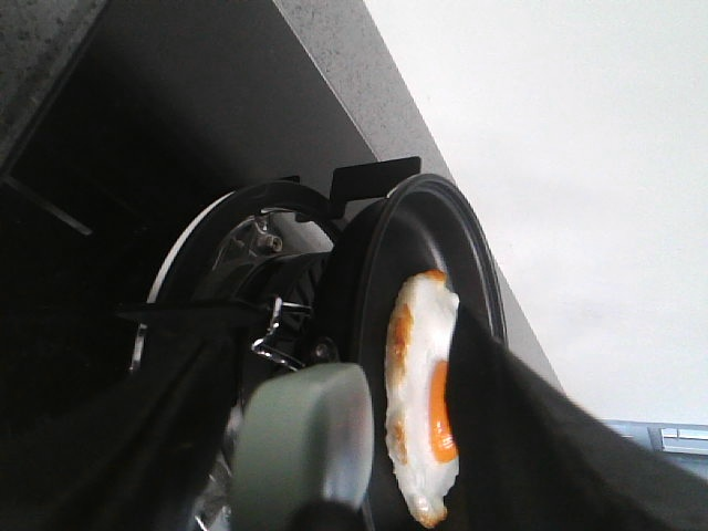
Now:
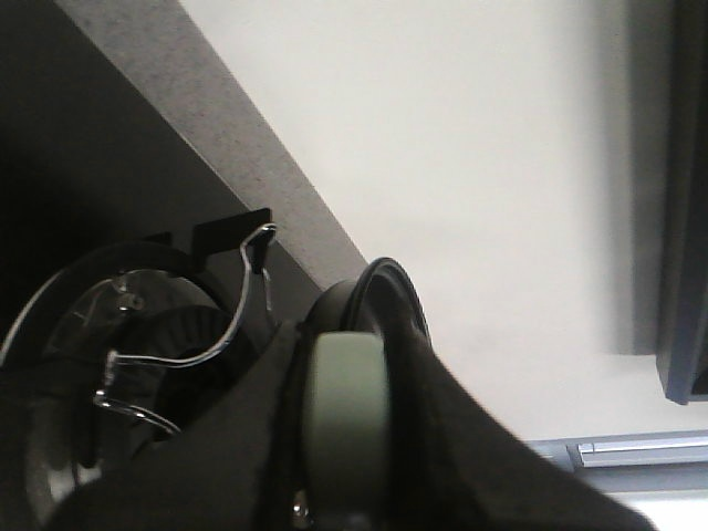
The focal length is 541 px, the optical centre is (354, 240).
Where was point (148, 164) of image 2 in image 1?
[291, 101]
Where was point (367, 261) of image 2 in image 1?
hidden
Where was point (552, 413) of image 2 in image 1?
[645, 395]
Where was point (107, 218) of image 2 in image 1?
[254, 155]
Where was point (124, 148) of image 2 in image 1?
[271, 83]
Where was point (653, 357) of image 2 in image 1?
out of view
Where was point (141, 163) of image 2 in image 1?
[284, 100]
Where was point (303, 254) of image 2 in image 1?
hidden
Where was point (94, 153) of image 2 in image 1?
[245, 86]
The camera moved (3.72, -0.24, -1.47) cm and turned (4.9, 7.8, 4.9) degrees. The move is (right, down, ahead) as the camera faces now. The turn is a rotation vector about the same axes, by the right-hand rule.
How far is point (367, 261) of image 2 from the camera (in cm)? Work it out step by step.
In image 1: hidden, so can't triangulate
Estimated depth ≈ 63.6 cm
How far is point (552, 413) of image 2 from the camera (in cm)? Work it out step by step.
In image 1: (645, 395)
Lens distortion: small
Corrected for the turn = (645, 395) rotated by (-4.9, -7.8, -4.9) degrees = (575, 413)
Shift in x = 575 - 552 = 23 px
Pixels from centre = 575 - 354 = 221 px
Depth = (focal length × move right - pixels from centre × move ahead) / shift = (541 × 3.72 - 221 × (-1.47)) / 23 = (2012.52 - (-324.87)) / 23 = 2337.39 / 23 = 101.6 cm
